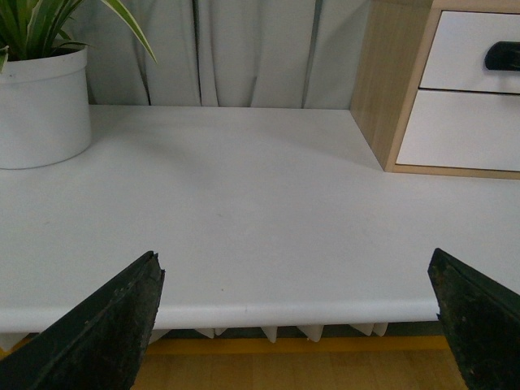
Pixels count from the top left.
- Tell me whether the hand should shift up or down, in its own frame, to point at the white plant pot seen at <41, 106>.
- down
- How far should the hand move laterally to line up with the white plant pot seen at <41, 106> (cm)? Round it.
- 27 centimeters left
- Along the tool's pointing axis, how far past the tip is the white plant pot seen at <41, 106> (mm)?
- approximately 315 millimeters
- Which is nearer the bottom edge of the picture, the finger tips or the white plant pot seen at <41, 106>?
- the finger tips
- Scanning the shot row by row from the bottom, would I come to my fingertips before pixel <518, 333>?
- no
